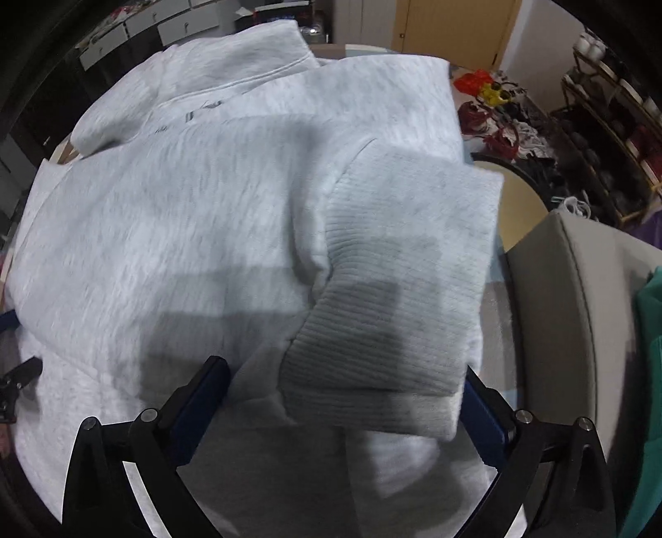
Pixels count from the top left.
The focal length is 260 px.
camera to the hoodie at (186, 228) distance pls
0.112 m
Find the distance between the point at (133, 367) and the camera.
0.095 m
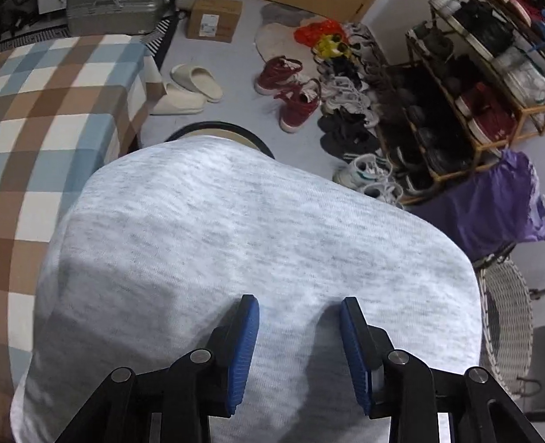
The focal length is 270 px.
camera to the point at (156, 215) distance pls
0.125 m
Find the distance between the point at (93, 319) and the camera.
0.105 m
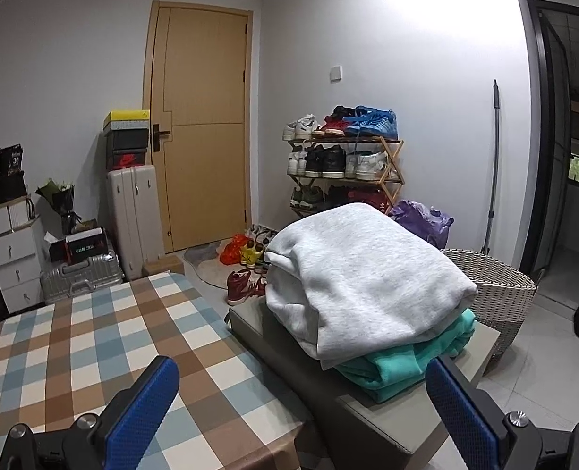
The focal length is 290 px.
camera to the grey ottoman at (362, 407) distance pls
0.314 m
Find the distance between the folded teal garment at (401, 365) and the camera.
0.318 m
